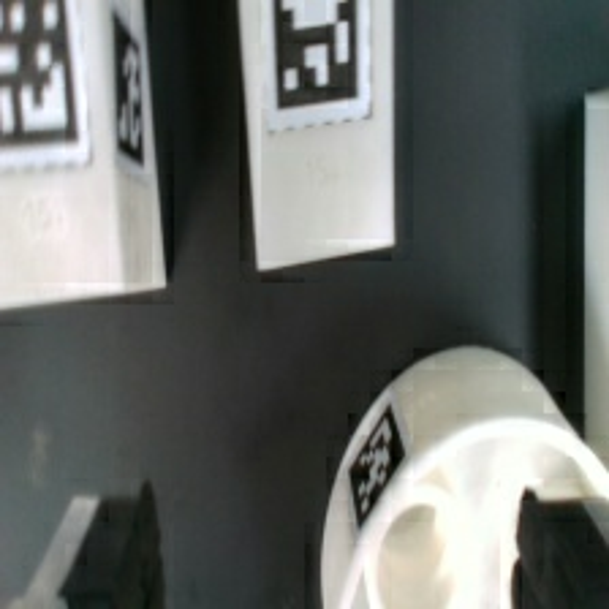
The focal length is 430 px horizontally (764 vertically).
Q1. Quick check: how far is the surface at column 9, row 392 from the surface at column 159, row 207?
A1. About 6.7 centimetres.

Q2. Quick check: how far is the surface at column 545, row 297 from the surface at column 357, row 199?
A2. About 8.5 centimetres.

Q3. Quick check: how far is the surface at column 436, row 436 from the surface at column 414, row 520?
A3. About 3.7 centimetres.

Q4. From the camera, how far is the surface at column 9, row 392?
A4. Close to 14.8 centimetres.

